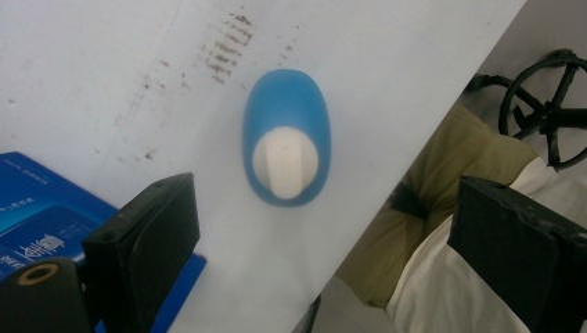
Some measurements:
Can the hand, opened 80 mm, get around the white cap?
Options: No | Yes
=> Yes
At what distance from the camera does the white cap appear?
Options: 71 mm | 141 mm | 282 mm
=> 141 mm
